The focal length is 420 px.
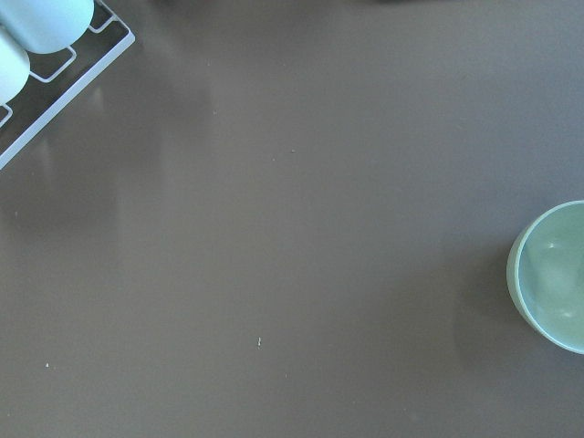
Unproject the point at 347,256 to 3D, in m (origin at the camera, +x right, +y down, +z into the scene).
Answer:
(0.055, 0.036, 0.426)

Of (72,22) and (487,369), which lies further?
(487,369)

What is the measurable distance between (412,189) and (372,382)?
0.644 ft

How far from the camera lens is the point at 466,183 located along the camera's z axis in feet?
1.426

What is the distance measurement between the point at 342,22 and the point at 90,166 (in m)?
0.303

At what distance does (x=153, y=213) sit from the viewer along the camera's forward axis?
0.429 m

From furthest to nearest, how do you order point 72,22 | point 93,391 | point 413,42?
point 413,42 → point 93,391 → point 72,22

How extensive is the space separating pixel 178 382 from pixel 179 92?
0.960 feet

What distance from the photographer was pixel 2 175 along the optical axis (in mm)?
431

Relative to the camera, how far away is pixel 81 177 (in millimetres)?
432

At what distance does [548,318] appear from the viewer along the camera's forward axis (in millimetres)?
418

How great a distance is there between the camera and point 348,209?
0.431 metres

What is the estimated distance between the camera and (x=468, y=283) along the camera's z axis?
0.424 meters

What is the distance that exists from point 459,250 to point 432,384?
5.29 inches

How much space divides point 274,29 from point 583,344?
0.441 m

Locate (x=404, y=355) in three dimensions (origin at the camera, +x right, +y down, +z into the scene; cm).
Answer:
(11.0, 13.2, 41.7)

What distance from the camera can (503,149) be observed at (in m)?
0.439

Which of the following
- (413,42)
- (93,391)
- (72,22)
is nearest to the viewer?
(72,22)

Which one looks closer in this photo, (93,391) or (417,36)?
(93,391)

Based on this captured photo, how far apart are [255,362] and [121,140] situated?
0.262 meters

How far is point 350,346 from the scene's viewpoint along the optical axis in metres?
0.417

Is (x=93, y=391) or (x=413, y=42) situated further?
(x=413, y=42)

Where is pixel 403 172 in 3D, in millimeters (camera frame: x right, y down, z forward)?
(114, -51, 435)
